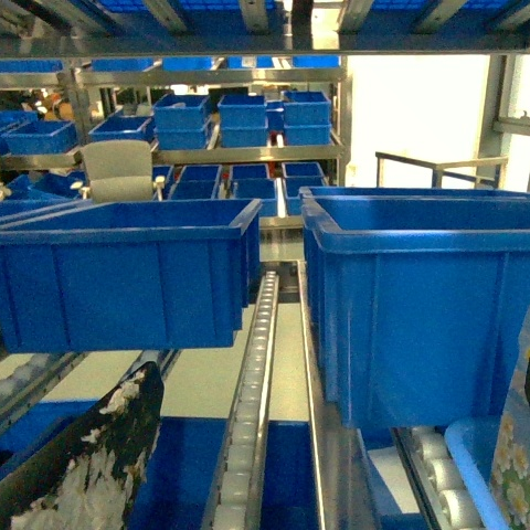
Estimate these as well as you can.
Input: Along the approach axis, how far is the flower-printed bag ahead of the jaws?
Output: 9.5 cm
Input: Up or down, in the image from the gripper's camera, to point the fingers at the flower-printed bag?
Output: down
Input: Is the flower-printed bag positioned to the left or right of the gripper in this frame?
Output: right
